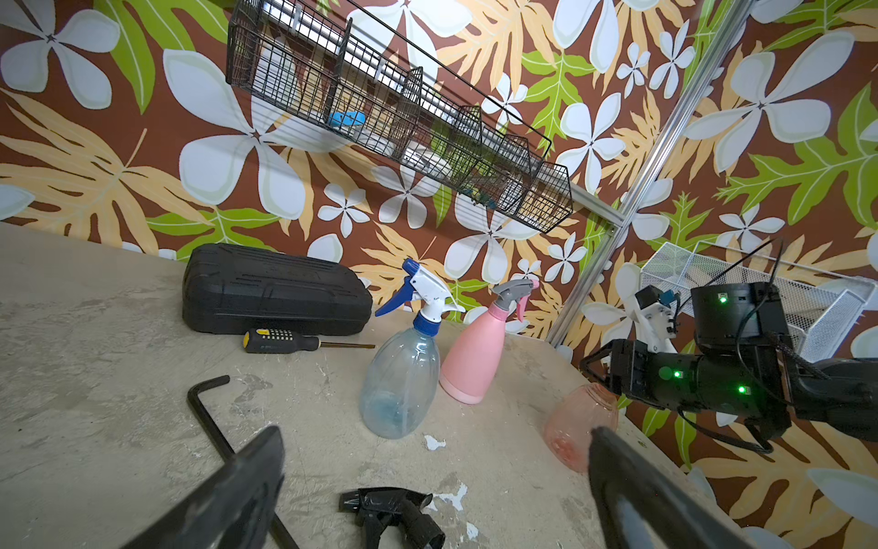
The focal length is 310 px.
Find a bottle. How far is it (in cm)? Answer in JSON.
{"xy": [471, 364], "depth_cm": 47.5}
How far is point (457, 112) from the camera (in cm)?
56.6
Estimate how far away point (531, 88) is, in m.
0.628
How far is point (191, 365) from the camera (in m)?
0.335
